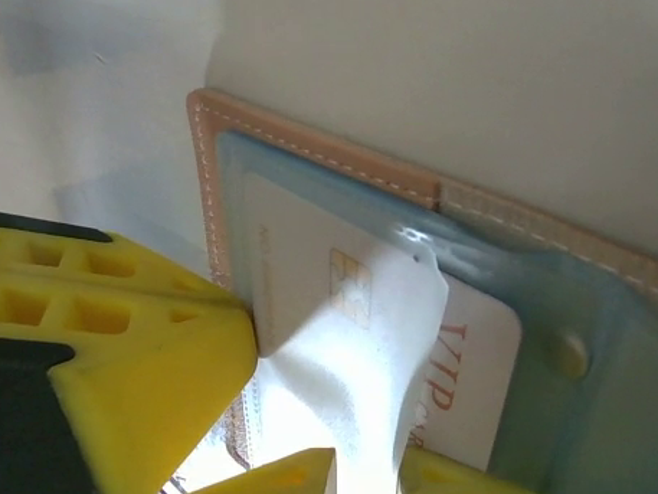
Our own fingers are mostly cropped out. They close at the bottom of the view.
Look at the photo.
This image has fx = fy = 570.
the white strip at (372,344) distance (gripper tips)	2.2 centimeters
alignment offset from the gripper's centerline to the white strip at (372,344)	right: 0.1 centimeters, up: 2.1 centimeters
